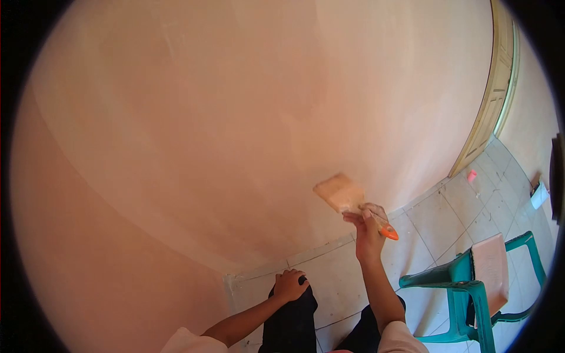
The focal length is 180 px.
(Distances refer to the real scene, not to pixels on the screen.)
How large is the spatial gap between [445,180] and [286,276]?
4.352 feet

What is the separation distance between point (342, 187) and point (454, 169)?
4.024 feet

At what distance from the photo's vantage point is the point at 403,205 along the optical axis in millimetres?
941

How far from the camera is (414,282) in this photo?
0.569 m

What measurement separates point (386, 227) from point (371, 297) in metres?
0.216

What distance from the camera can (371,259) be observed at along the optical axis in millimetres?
335

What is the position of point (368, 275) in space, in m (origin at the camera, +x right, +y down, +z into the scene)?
(0.191, 0.226, 0.351)

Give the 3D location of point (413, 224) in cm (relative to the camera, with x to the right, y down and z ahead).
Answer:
(77.6, 28.1, 89.2)

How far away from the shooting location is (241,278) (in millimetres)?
901

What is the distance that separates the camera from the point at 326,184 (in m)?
0.411

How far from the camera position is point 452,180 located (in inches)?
38.48

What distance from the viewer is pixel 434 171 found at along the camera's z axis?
80.3 cm

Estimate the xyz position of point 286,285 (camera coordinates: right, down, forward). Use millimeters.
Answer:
(-3, 365, 545)

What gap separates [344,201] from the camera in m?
0.376

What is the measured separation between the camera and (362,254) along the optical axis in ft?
1.160
